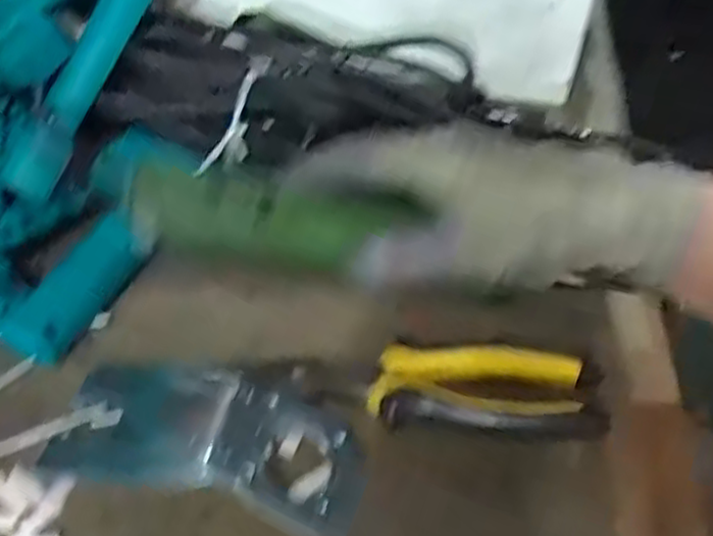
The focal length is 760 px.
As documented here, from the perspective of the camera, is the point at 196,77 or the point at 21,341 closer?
the point at 21,341

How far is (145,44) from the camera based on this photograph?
460mm

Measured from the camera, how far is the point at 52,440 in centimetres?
33.6

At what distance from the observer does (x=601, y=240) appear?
0.324 meters

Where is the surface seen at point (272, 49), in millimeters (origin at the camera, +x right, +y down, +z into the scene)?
(-52, -136, 472)

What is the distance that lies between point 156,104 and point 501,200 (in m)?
0.232

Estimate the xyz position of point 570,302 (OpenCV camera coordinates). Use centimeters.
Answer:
(11.0, 1.8, 39.8)

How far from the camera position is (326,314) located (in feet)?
1.312

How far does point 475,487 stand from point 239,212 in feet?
0.527

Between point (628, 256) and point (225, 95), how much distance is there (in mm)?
248

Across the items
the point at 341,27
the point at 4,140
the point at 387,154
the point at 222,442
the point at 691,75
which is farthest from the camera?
the point at 691,75

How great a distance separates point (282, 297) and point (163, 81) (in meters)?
0.160

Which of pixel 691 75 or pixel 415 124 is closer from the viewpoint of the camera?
pixel 415 124

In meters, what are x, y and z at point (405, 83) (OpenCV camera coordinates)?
(0.030, -0.114, 0.470)

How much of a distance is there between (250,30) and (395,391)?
258 millimetres

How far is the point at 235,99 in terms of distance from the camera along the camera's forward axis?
447 millimetres

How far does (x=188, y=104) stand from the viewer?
0.448 metres

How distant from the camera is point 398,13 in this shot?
54.1cm

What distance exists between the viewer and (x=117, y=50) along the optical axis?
44.5 cm

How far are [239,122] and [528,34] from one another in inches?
8.65

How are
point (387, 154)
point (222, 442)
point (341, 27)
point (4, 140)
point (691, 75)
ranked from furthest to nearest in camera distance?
point (691, 75) > point (341, 27) > point (4, 140) > point (387, 154) > point (222, 442)

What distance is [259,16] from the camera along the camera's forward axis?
1.565 feet

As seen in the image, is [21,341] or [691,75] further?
[691,75]
